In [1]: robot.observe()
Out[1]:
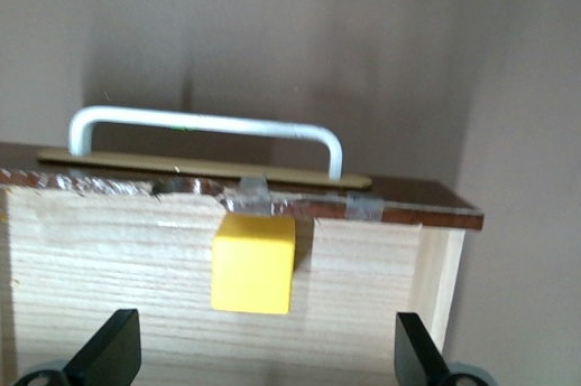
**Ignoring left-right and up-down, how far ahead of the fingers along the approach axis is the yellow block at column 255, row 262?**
about 9.7 centimeters

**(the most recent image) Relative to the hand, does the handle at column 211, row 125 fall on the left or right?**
left

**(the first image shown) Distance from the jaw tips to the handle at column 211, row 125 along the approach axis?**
about 10.7 centimeters

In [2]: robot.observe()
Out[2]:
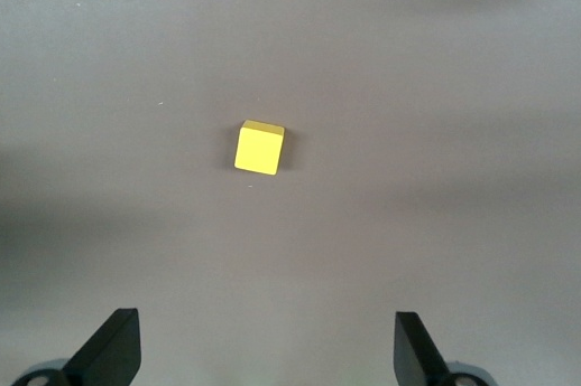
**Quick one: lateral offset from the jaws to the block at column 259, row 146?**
left: 3.3 centimeters

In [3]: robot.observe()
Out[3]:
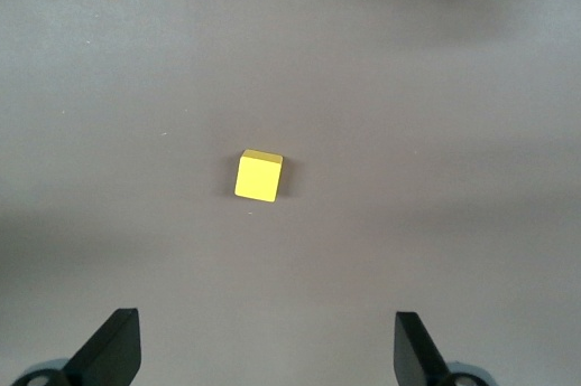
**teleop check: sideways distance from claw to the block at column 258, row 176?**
left: 3.6 centimeters

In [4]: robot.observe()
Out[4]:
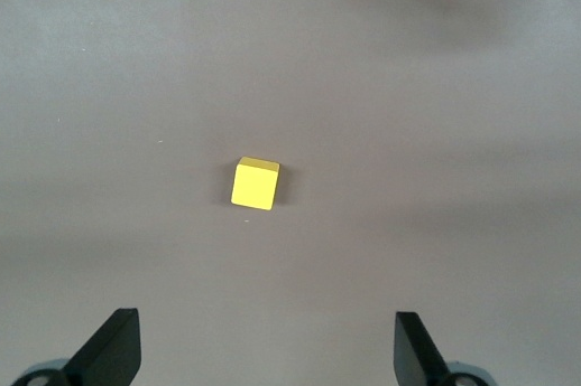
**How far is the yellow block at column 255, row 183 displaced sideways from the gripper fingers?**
left: 3.9 centimeters

